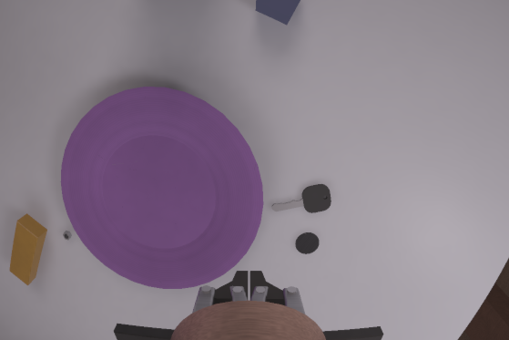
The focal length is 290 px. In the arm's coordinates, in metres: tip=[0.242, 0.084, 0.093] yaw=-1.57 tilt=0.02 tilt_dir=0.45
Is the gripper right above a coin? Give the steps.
Coin: pixel (307, 242)
Spot straight below the gripper: (251, 202)
Offset right in the image ~ 0.059 m
Offset up in the image ~ -0.050 m
Image right, in the arm's axes = (cos(yaw), sin(yaw)) = (cos(-1.57), sin(-1.57)) = (0.001, -1.000)
Image up, in the arm's axes = (-sin(yaw), cos(yaw)) = (1.000, 0.001)
Move = offset right * image right + offset up * image up = 0.059 * (0.001, -1.000) + (-0.050) * (1.000, 0.001) = (-0.050, -0.059) m
Target = tip + move = (0.242, 0.084) + (-0.050, -0.059) = (0.192, 0.025) m
Length of the move = sqrt((-0.050)**2 + (-0.059)**2) = 0.077 m
Lined up (within 0.02 m)? 0.077 >= 0.02, so no
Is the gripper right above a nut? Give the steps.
Nut: pixel (66, 236)
Spot straight below the gripper: (251, 202)
Offset right in the image ~ -0.221 m
Offset up in the image ~ -0.052 m
Image right, in the arm's axes = (cos(yaw), sin(yaw)) = (cos(-1.57), sin(-1.57)) = (0.001, -1.000)
Image up, in the arm's axes = (-sin(yaw), cos(yaw)) = (1.000, 0.001)
Move = offset right * image right + offset up * image up = -0.221 * (0.001, -1.000) + (-0.052) * (1.000, 0.001) = (-0.052, 0.221) m
Target = tip + move = (0.242, 0.084) + (-0.052, 0.221) = (0.190, 0.305) m
Length of the move = sqrt((-0.052)**2 + 0.221**2) = 0.227 m
Lined up (within 0.02 m)? 0.227 >= 0.02, so no
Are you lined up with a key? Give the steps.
Key: pixel (309, 200)
Spot straight below the gripper: (251, 202)
Offset right in the image ~ 0.056 m
Offset up in the image ~ -0.001 m
Image right, in the arm's axes = (cos(yaw), sin(yaw)) = (cos(-1.57), sin(-1.57)) = (0.001, -1.000)
Image up, in the arm's axes = (-sin(yaw), cos(yaw)) = (1.000, 0.001)
Move = offset right * image right + offset up * image up = 0.056 * (0.001, -1.000) + (-0.001) * (1.000, 0.001) = (-0.001, -0.056) m
Target = tip + move = (0.242, 0.084) + (-0.001, -0.056) = (0.241, 0.028) m
Length of the move = sqrt((-0.001)**2 + (-0.056)**2) = 0.056 m
Lined up (within 0.02 m)? 0.056 >= 0.02, so no
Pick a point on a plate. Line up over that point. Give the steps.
Plate: pixel (161, 188)
Spot straight below the gripper: (251, 202)
Offset right in the image ~ -0.087 m
Offset up in the image ~ 0.009 m
Image right, in the arm's axes = (cos(yaw), sin(yaw)) = (cos(-1.57), sin(-1.57)) = (0.001, -1.000)
Image up, in the arm's axes = (-sin(yaw), cos(yaw)) = (1.000, 0.001)
Move = offset right * image right + offset up * image up = -0.087 * (0.001, -1.000) + 0.009 * (1.000, 0.001) = (0.009, 0.087) m
Target = tip + move = (0.242, 0.084) + (0.009, 0.087) = (0.251, 0.171) m
Length of the move = sqrt(0.009**2 + 0.087**2) = 0.087 m
Already lined up (within 0.02 m)? 0.087 >= 0.02, so no
